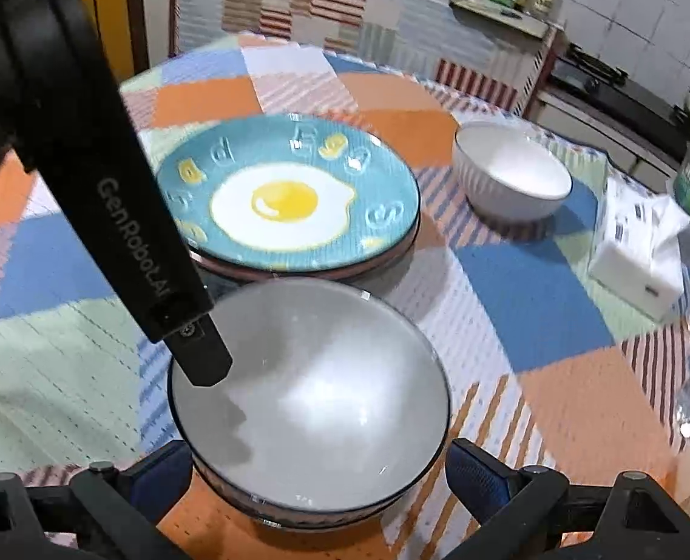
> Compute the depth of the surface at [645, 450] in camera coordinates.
0.269 metres
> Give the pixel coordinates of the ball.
ball not visible
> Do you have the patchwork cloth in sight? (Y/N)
Y
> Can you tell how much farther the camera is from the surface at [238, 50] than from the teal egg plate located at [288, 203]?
0.286 metres
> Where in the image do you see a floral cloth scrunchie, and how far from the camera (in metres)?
no floral cloth scrunchie in view
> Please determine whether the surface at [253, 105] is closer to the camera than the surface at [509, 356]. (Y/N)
N
